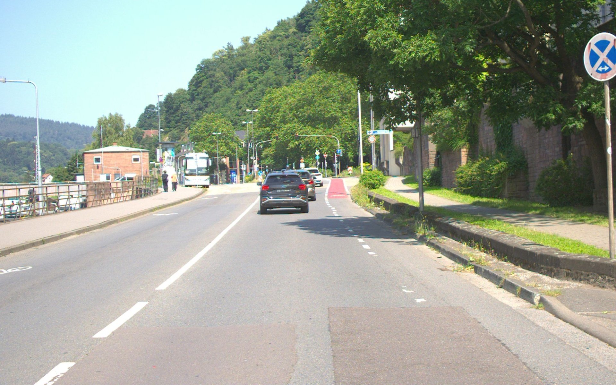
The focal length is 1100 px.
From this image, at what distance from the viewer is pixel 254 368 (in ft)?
28.3

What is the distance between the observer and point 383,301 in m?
13.1

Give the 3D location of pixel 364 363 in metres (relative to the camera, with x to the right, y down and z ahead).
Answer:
(0.47, 1.38, 8.73)

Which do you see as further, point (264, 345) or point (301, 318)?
point (301, 318)

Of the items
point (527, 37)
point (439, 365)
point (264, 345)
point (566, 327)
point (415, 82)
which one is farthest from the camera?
point (527, 37)

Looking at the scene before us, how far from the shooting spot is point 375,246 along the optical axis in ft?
73.8

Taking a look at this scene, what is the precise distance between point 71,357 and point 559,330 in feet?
15.3

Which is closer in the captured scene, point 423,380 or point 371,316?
point 423,380

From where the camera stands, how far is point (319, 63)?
28.2m

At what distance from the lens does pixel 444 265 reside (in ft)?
59.1

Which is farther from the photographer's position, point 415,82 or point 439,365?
point 415,82

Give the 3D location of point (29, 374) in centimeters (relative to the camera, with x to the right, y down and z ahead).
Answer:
(-211, 141, 840)

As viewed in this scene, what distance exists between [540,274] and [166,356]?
710 centimetres

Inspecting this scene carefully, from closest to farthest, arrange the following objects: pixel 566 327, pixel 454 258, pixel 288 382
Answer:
pixel 288 382 → pixel 566 327 → pixel 454 258

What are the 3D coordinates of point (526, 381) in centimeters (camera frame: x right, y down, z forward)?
(161, 140, 805)

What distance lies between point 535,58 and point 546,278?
15.3m

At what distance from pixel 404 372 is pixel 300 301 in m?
4.69

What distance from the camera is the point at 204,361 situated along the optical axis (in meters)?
8.99

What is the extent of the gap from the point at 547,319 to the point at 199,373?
4549mm

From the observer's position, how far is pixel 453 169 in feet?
179

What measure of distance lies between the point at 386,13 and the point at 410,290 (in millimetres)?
9585

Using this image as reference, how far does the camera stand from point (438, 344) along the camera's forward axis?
9.77m

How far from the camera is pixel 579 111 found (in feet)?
87.9
